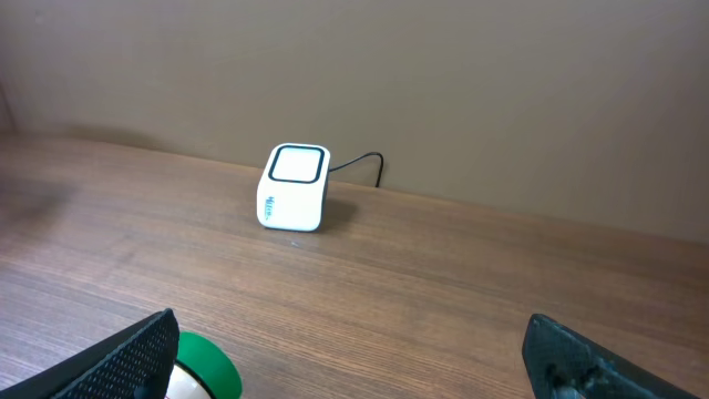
### If you index the photo as a matrix with rows counted from the top, does the white scanner sit in a later row than the green lid?
No.

### Raising the minimum range of a depth filter until one of the white scanner or the green lid is dropped, which goes first?
The green lid.

